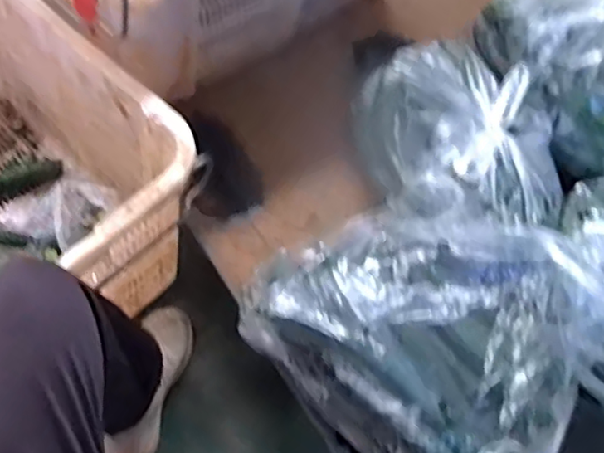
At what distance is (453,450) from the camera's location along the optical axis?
0.669 meters

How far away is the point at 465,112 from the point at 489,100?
49 millimetres

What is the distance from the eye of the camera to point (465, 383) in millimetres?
713

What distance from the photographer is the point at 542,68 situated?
0.909 m

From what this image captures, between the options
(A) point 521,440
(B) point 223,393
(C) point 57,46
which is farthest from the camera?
(B) point 223,393

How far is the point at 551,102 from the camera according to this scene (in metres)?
0.938

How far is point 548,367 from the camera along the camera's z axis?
703mm

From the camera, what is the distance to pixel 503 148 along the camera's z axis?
2.934 ft

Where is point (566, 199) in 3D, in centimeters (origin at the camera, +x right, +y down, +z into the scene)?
(36.1, -3.9, 91.2)

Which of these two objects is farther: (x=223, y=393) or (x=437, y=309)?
(x=223, y=393)

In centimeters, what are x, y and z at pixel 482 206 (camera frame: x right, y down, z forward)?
(23.0, -2.7, 83.9)

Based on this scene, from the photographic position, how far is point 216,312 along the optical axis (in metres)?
0.929

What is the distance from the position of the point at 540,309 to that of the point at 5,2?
87.2 centimetres

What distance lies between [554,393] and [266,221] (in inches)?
17.15

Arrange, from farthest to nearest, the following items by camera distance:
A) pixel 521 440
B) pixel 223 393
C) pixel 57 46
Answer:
pixel 223 393
pixel 57 46
pixel 521 440

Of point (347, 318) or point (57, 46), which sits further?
point (57, 46)

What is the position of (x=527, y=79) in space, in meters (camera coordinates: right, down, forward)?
(0.320, -0.217, 0.938)

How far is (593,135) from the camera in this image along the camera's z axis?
0.942 meters

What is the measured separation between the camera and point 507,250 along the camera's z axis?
743 mm

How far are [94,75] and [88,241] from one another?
264 millimetres

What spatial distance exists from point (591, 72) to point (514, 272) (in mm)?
352

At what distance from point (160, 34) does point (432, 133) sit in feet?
1.340

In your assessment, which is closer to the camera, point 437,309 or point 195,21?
point 437,309
